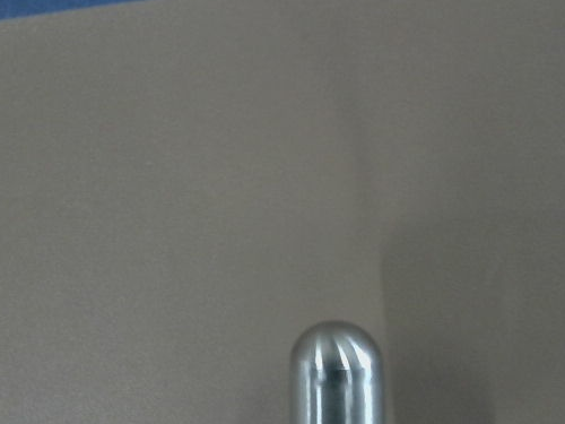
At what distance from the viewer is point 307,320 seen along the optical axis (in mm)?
175

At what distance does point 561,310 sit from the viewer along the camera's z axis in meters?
0.164

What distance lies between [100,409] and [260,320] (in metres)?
0.070

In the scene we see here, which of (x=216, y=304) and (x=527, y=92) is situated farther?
(x=216, y=304)

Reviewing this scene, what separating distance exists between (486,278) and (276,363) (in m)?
0.075

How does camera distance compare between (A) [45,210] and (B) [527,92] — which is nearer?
(B) [527,92]

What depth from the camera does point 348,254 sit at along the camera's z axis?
0.560 feet

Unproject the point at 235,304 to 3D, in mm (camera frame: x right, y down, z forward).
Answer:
(-16, 31, 179)

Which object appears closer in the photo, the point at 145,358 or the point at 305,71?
the point at 305,71

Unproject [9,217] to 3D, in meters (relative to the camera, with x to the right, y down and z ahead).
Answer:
(-0.096, 0.002, 0.188)

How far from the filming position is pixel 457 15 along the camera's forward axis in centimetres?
15.7

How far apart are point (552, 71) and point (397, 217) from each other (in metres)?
0.063

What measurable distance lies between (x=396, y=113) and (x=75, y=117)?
10.6cm

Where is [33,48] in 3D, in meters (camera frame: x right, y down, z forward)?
(-0.083, -0.055, 0.178)

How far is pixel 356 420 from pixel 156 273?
0.082 m

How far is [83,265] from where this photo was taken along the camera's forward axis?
186 millimetres

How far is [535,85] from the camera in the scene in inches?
6.16

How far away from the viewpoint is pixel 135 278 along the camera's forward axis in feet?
0.602

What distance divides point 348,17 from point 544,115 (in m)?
0.067

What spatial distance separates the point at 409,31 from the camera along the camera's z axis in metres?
0.160

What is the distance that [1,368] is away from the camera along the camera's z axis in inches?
7.72
